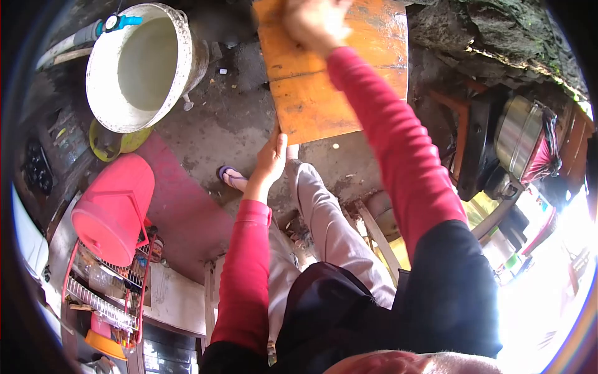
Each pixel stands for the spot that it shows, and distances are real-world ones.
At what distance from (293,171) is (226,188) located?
38.5 cm

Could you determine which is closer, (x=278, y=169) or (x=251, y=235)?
(x=251, y=235)

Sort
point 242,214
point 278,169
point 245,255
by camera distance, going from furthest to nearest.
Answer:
point 278,169, point 242,214, point 245,255

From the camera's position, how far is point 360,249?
48.8 cm

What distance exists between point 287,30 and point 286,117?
0.172 meters

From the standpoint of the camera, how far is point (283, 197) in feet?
3.593

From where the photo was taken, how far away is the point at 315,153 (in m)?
0.977

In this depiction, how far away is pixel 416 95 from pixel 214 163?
1.114 metres

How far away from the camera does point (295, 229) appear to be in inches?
45.40

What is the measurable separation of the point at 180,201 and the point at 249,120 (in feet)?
1.933

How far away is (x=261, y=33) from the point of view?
0.250 metres

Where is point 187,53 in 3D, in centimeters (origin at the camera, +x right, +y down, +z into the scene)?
(-23.7, -25.3, 26.2)

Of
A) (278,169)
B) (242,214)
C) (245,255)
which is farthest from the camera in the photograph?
(278,169)

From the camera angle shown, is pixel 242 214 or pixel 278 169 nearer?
pixel 242 214

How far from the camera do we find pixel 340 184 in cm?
113.6

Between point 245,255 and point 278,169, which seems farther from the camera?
point 278,169

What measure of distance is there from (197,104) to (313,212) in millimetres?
633

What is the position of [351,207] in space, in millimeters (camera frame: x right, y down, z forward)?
(299, 182, 1266)

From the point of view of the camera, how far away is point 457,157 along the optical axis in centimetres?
81.2

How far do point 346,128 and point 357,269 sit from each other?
34.0 cm

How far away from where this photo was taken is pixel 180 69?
0.263 metres

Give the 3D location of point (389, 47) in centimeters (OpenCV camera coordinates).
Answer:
(17.3, -28.1, 30.5)

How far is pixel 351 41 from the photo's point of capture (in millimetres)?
289
